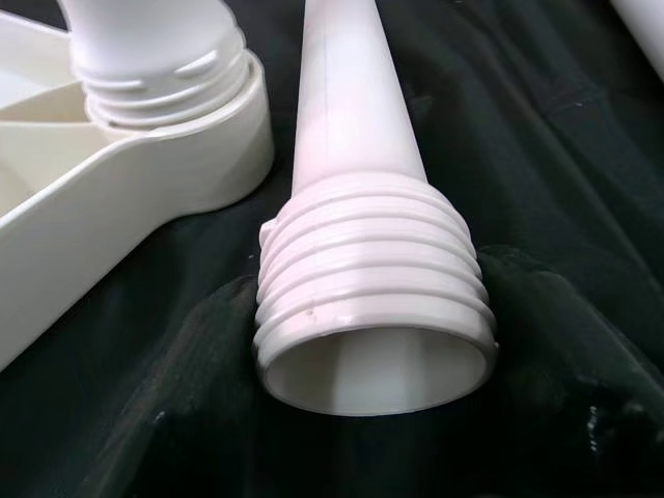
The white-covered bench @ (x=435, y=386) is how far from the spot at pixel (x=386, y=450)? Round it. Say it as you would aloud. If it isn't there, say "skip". skip
